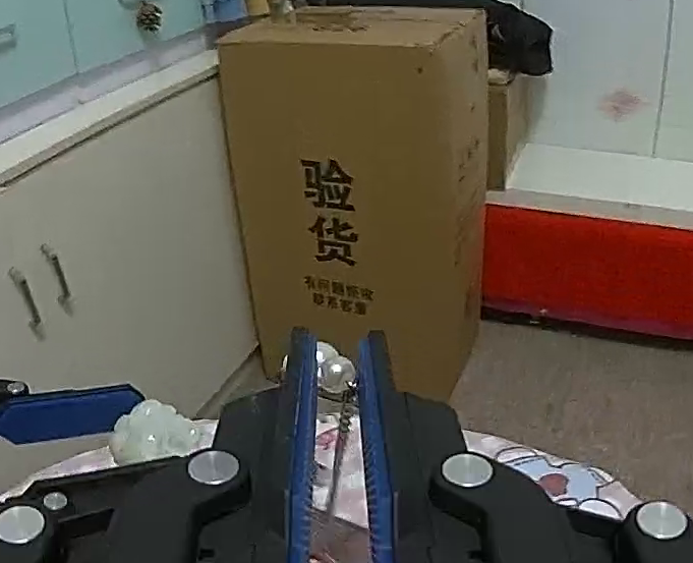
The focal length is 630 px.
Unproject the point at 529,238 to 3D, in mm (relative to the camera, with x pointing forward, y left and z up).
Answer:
(1394, -418, 91)

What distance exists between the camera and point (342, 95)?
3.326ft

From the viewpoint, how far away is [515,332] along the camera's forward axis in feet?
5.185

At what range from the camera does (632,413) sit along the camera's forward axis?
4.274 ft

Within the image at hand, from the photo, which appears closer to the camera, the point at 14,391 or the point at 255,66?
the point at 14,391

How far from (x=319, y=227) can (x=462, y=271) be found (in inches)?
11.87

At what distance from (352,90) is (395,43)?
0.115 m

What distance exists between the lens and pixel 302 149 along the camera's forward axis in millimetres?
1110

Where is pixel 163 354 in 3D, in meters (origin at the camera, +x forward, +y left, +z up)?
(1.173, 0.350, -0.147)

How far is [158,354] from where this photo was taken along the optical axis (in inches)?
45.64

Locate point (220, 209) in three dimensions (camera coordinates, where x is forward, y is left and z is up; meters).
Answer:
(1.233, 0.252, 0.142)

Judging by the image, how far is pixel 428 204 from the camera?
1.080m

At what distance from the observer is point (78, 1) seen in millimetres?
900

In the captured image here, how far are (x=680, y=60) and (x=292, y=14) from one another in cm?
96.6

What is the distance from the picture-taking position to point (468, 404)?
1399 mm

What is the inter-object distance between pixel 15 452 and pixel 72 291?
279 millimetres

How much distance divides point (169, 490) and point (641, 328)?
1.532m

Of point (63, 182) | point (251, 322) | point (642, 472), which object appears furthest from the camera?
point (251, 322)

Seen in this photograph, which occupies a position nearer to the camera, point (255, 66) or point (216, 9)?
point (255, 66)

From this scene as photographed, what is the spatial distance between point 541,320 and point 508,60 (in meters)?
0.678

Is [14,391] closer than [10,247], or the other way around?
[14,391]

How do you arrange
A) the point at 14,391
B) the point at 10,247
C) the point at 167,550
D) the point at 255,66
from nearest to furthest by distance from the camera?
the point at 167,550 → the point at 14,391 → the point at 10,247 → the point at 255,66

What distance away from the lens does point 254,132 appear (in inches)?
44.67
